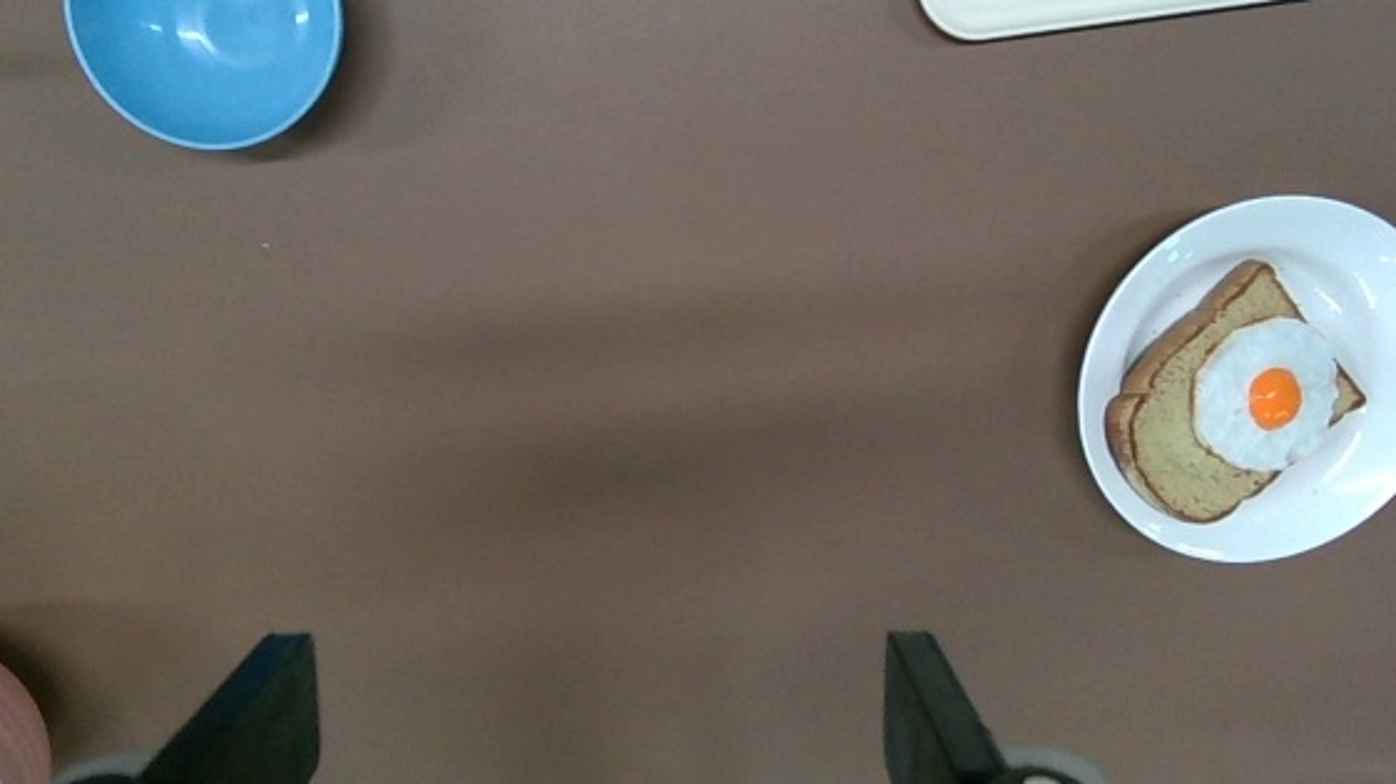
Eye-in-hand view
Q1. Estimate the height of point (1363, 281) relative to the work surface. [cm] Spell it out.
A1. Two centimetres.

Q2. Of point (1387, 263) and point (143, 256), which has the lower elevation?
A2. Point (143, 256).

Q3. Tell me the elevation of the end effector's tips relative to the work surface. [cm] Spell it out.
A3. Forty centimetres.

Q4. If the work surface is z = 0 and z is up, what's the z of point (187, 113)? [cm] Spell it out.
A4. Three centimetres.

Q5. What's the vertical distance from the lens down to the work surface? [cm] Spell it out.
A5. Fifty-five centimetres.

